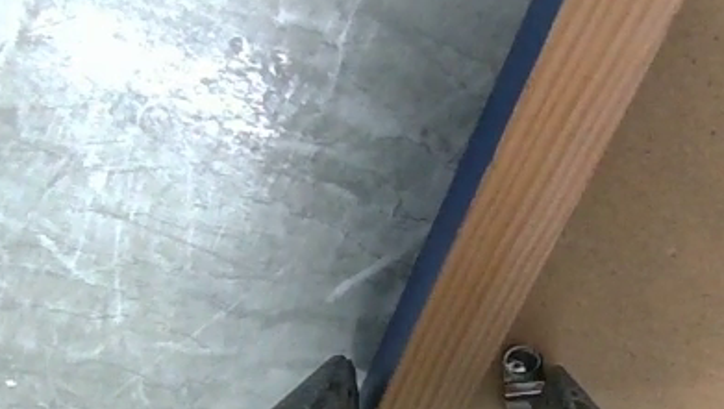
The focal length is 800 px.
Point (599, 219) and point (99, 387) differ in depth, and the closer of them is point (599, 219).
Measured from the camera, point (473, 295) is 0.126 meters away.
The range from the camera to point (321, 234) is 0.145 meters.
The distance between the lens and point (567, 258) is 0.136 meters.
